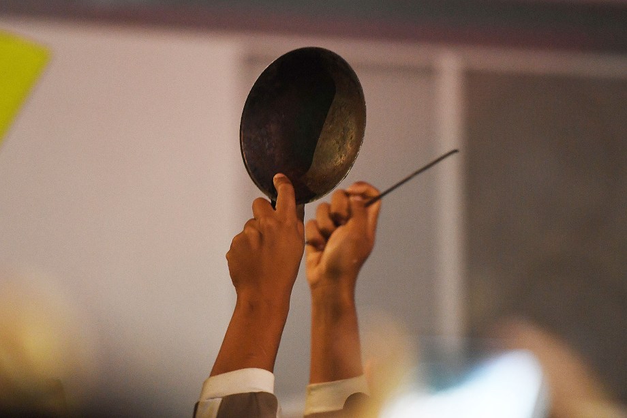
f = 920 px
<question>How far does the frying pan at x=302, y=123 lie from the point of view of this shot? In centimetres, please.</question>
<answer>115.5 cm</answer>
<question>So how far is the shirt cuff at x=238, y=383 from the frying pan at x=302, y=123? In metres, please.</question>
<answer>0.348 m</answer>
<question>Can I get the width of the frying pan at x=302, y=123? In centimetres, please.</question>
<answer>19.6 cm</answer>
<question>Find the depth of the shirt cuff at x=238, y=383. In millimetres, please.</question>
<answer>977 mm</answer>
